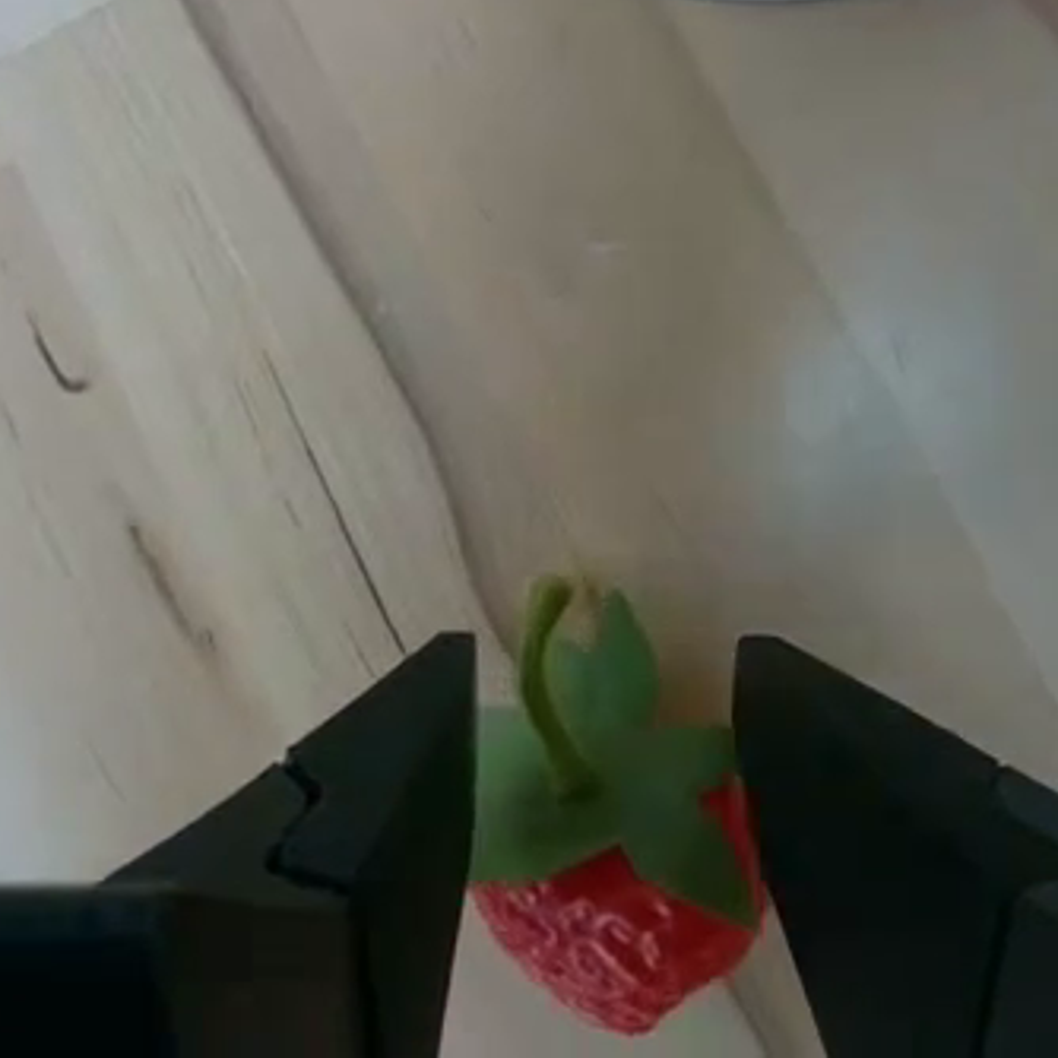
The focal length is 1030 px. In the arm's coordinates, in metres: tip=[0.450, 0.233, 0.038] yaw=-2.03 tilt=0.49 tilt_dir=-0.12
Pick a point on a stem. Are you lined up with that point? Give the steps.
Stem: pixel (574, 771)
Spot straight below the gripper: (621, 670)
Offset right in the picture ~ -0.005 m
Offset up in the picture ~ -0.011 m
Picture right, in the arm's axes = (cos(yaw), sin(yaw)) = (cos(-2.03), sin(-2.03)) = (-0.443, -0.896)
Picture up, in the arm's axes = (-sin(yaw), cos(yaw)) = (0.896, -0.443)
Move = offset right * picture right + offset up * picture up = -0.005 * (-0.443, -0.896) + (-0.011) * (0.896, -0.443) = (-0.008, 0.009) m
Goal = tip + move = (0.450, 0.233) + (-0.008, 0.009) = (0.442, 0.242) m
Length of the move = sqrt((-0.008)**2 + 0.009**2) = 0.012 m
Lined up (within 0.02 m)? 0.012 < 0.02, so yes
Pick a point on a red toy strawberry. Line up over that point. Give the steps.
Red toy strawberry: pixel (616, 866)
Spot straight below the gripper: (621, 670)
Offset right in the picture ~ 0.000 m
Offset up in the picture ~ -0.020 m
Picture right, in the arm's axes = (cos(yaw), sin(yaw)) = (cos(-2.03), sin(-2.03)) = (-0.443, -0.896)
Picture up, in the arm's axes = (-sin(yaw), cos(yaw)) = (0.896, -0.443)
Move = offset right * picture right + offset up * picture up = 0.000 * (-0.443, -0.896) + (-0.020) * (0.896, -0.443) = (-0.018, 0.009) m
Goal = tip + move = (0.450, 0.233) + (-0.018, 0.009) = (0.432, 0.242) m
Length of the move = sqrt((-0.018)**2 + 0.009**2) = 0.02012 m
Lined up before the move (within 0.02 m)? 0.02012 >= 0.02, so no
